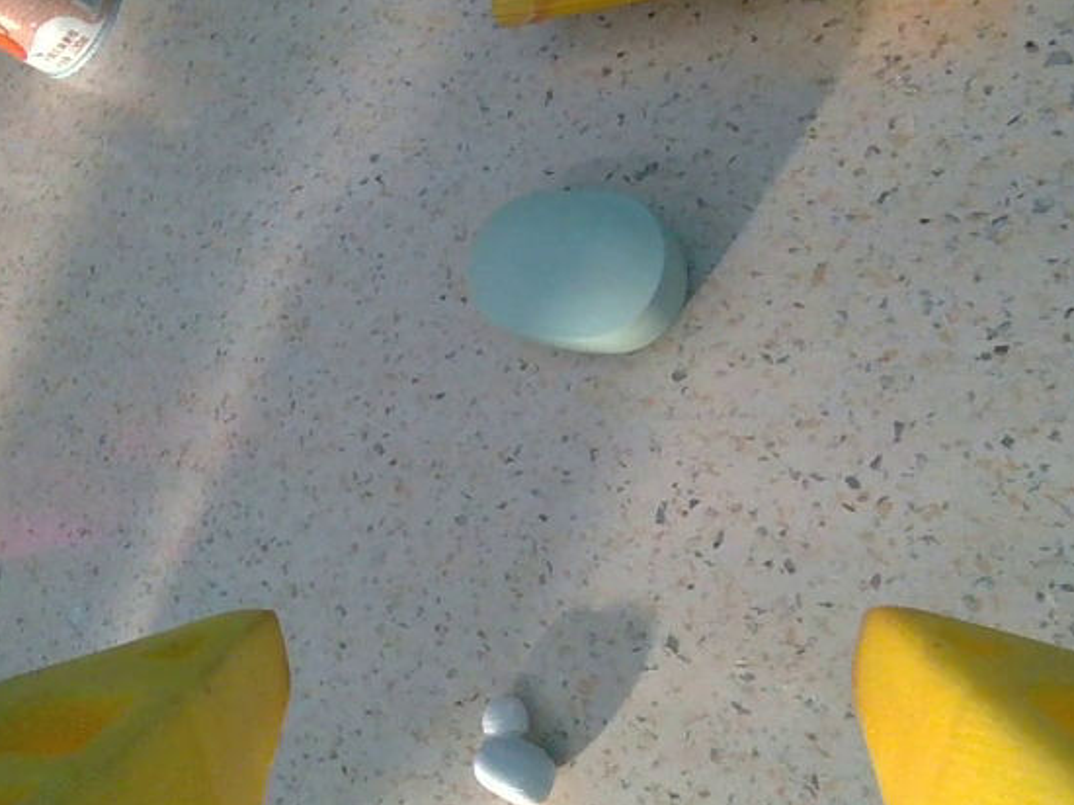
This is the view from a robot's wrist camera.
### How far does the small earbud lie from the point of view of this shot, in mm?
Approximately 190 millimetres

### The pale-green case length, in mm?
Approximately 60 millimetres

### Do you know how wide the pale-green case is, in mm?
Approximately 42 millimetres

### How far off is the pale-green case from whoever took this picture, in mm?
Approximately 195 millimetres

